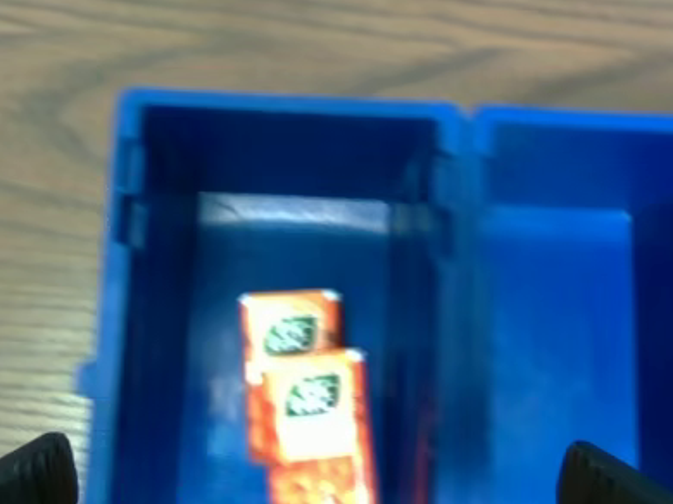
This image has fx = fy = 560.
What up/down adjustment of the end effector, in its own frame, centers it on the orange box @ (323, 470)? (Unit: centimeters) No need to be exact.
It's 6 cm down in the gripper's frame.
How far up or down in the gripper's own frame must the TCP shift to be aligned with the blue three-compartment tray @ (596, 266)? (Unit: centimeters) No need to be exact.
You'd move 3 cm down.
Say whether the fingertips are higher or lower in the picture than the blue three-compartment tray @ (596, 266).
In the picture, the fingertips appear lower than the blue three-compartment tray @ (596, 266).
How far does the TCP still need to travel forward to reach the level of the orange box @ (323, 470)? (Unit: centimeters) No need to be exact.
6 cm in the pointing direction.
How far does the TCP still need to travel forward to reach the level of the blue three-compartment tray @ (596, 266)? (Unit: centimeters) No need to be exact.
14 cm in the pointing direction.
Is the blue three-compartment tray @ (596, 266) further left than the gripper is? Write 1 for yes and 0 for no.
0
